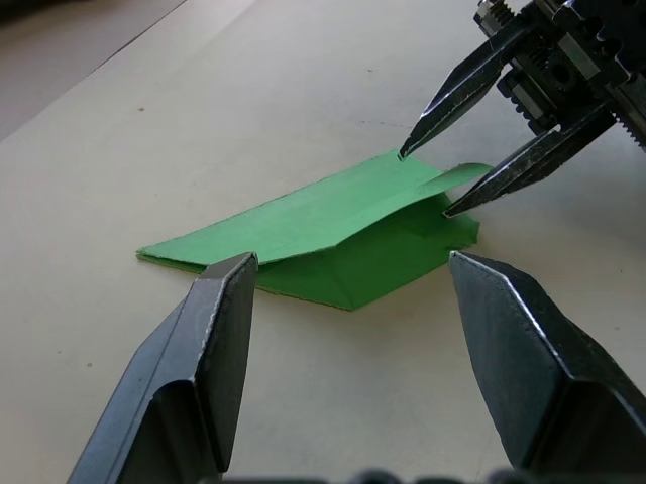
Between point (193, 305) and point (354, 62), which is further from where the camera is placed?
point (354, 62)

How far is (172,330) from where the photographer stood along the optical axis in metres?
0.065

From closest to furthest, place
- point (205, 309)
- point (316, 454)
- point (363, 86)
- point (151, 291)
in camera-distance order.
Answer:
1. point (205, 309)
2. point (316, 454)
3. point (151, 291)
4. point (363, 86)

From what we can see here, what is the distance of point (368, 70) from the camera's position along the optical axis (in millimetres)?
261

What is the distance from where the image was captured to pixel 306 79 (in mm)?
257

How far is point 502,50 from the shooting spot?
0.506ft

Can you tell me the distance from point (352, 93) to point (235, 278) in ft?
0.651

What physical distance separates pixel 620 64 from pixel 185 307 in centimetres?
16.3

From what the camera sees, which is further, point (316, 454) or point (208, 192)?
point (208, 192)

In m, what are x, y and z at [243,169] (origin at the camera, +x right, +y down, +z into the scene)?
(-0.042, -0.037, 0.208)

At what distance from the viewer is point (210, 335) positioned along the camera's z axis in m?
0.063

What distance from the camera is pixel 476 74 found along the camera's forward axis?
0.513 ft

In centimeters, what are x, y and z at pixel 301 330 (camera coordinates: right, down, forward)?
(-0.9, 3.4, 15.3)

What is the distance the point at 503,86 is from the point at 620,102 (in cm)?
4.7

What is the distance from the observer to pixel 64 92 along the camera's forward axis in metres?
0.253

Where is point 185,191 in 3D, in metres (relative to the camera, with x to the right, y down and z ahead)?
(-0.070, -0.025, 0.200)

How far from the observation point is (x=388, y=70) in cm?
26.1

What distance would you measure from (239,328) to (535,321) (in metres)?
0.053

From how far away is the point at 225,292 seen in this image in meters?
0.072

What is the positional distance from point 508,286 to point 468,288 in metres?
0.018

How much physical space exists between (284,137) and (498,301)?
17.2 centimetres

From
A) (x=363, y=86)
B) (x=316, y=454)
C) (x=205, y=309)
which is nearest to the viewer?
(x=205, y=309)

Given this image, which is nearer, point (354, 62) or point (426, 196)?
point (426, 196)
